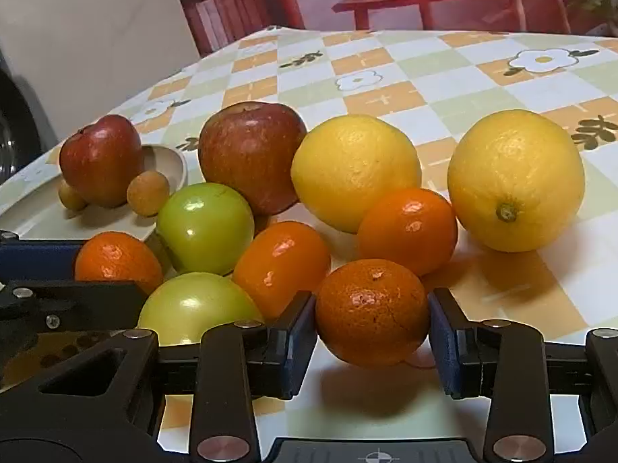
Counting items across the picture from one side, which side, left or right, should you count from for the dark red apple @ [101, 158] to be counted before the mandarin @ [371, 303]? left
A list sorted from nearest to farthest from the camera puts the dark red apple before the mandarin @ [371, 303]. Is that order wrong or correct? wrong
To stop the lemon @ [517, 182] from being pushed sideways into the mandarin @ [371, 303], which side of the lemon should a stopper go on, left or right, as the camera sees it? left
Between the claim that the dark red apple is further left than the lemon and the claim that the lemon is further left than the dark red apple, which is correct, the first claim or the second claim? the first claim
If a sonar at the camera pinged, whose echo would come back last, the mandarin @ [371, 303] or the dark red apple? the dark red apple
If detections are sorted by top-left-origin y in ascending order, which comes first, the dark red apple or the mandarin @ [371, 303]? the dark red apple
